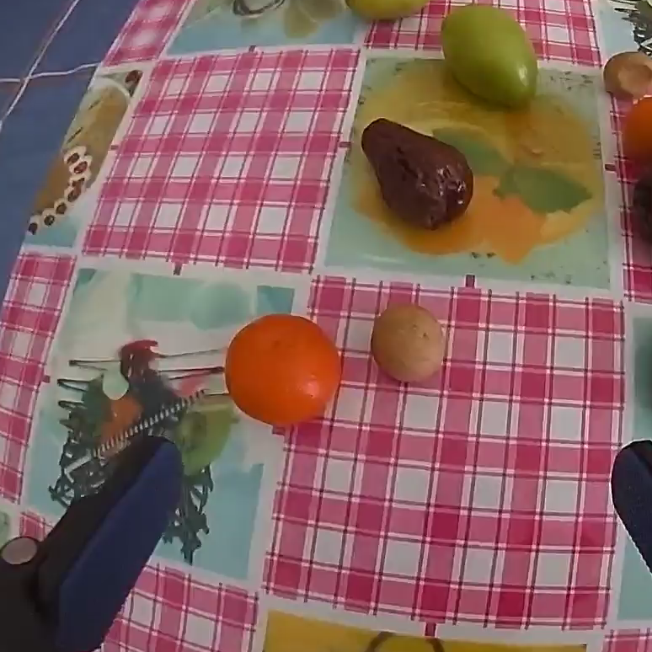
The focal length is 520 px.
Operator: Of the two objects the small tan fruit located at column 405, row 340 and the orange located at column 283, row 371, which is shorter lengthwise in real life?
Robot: The small tan fruit.
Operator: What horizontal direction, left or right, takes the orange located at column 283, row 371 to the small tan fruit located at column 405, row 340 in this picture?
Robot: Right.
